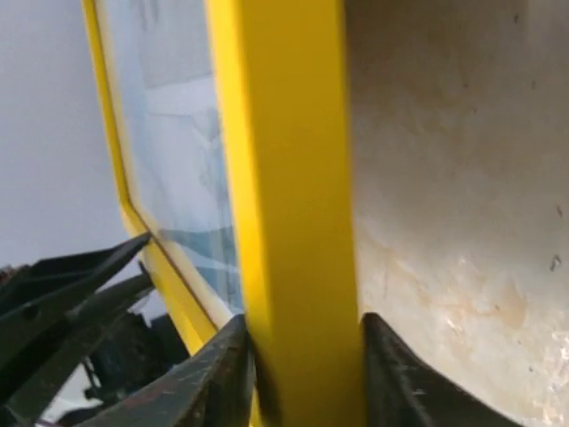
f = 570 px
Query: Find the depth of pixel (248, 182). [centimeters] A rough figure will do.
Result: ~11 cm.
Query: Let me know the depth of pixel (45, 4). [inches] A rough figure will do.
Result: ~29 in.
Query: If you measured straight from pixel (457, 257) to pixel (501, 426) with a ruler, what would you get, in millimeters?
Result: ~139 mm.
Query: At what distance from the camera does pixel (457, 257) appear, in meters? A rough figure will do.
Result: ~0.21 m.
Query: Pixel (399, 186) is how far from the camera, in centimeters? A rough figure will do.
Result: ~23 cm.
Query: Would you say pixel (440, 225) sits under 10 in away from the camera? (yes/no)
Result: Yes.
